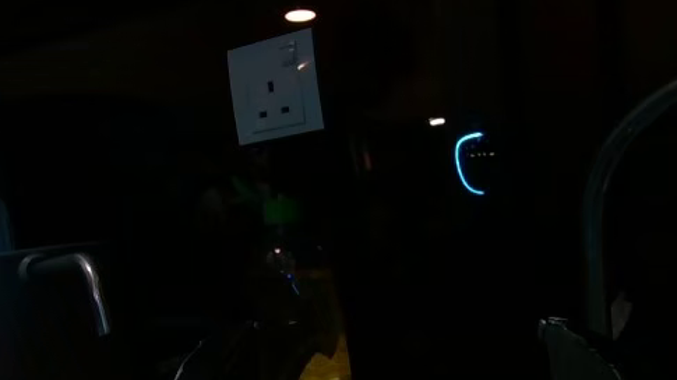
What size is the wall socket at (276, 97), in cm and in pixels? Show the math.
Actual size ≈ 8.0 cm
Opposite edges: (268, 39), (282, 136)
Size in pixels = √((282 - 268)² + (136 - 39)²) = 98 px
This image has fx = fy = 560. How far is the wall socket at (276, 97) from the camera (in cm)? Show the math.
Distance = focal length × actual size / size in pixels = 560 × 8.0 / 98 = 45.7 cm
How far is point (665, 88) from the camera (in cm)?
29.3
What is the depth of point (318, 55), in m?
0.452
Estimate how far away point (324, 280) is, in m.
0.426
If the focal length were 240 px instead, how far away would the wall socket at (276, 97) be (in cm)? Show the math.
Distance = focal length × actual size / size in pixels = 240 × 8.0 / 98 = 19.6 cm
